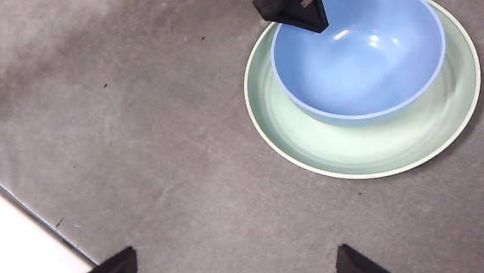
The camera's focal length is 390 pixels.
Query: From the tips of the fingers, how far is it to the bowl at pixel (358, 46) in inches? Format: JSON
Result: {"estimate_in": 12.6}
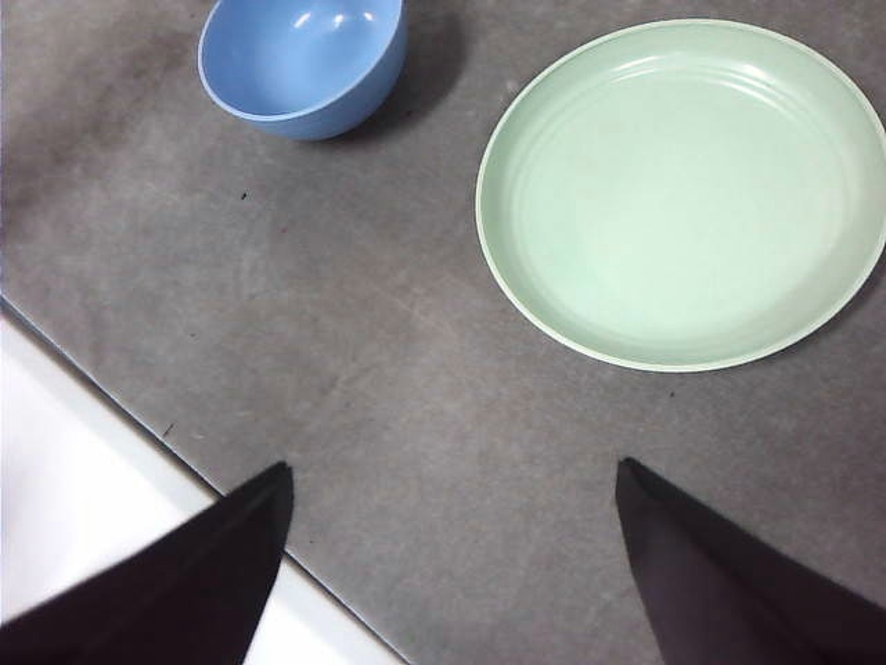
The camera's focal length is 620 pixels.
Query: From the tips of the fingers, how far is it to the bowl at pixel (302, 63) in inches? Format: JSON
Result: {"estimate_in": 15.4}
